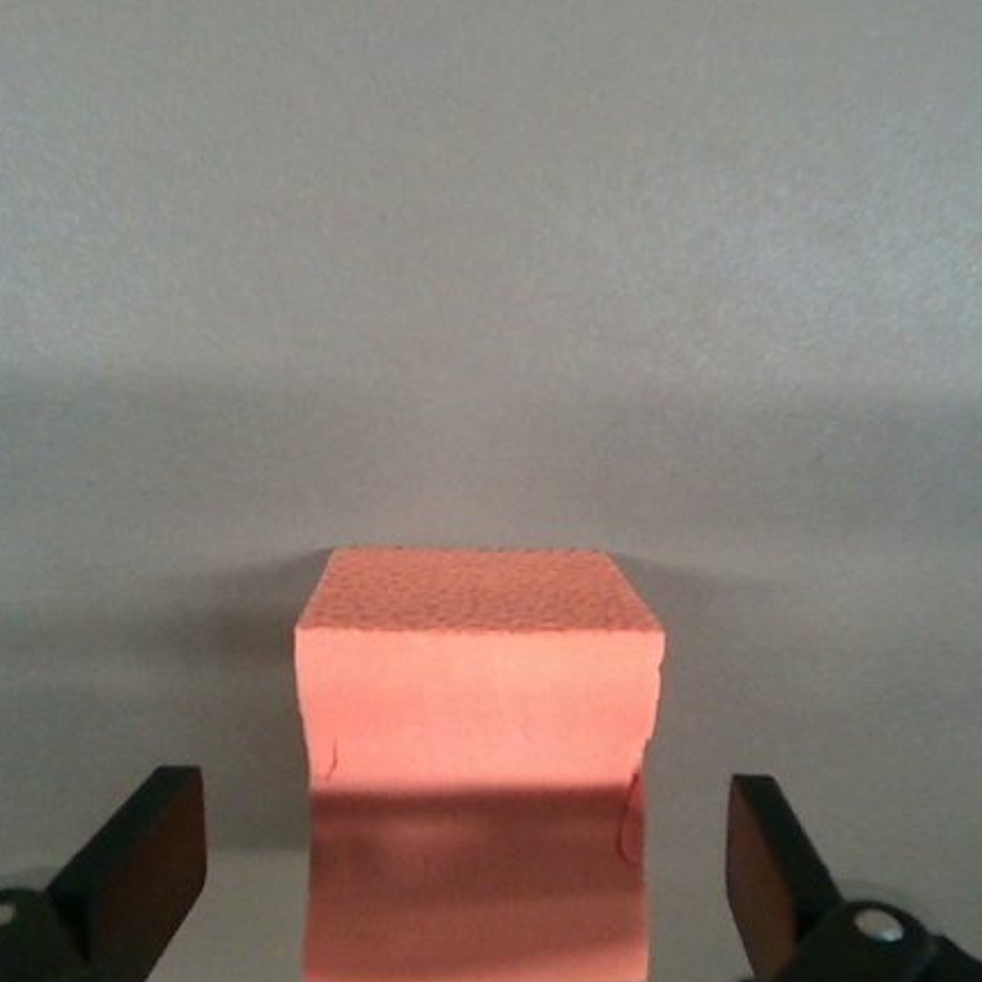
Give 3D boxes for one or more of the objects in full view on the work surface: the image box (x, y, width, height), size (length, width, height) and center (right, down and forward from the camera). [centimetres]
1. red foam block: [296, 548, 367, 244], [5.5, 2.7, 5.9], [-0.3, 2.8, 16.6] cm

